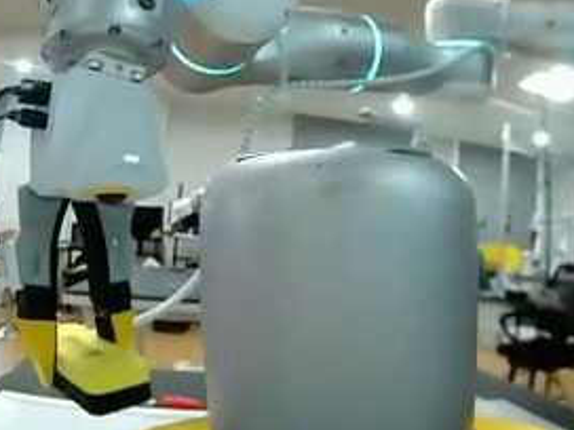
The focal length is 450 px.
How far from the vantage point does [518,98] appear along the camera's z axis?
4162mm

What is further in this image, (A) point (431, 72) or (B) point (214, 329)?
(A) point (431, 72)

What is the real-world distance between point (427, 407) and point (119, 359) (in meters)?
0.253

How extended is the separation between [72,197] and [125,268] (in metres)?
0.081

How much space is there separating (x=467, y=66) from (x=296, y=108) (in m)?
4.537

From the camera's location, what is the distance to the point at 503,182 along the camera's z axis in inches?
189.84

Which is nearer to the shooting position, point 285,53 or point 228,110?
point 285,53

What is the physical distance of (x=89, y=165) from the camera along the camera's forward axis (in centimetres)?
24.3

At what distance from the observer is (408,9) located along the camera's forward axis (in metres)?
2.897

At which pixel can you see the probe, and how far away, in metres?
[340,340], 0.068 metres

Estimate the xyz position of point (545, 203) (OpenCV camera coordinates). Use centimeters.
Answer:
(311.3, -16.3, 478.0)

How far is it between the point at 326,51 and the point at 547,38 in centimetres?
31.0

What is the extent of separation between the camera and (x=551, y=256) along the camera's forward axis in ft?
15.196

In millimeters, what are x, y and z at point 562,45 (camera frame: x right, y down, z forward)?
(362, -236, 488)

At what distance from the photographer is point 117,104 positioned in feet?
0.858

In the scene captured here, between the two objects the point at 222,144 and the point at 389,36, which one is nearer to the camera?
the point at 389,36

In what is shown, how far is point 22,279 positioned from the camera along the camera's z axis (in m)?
0.249

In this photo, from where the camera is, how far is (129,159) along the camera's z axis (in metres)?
0.260
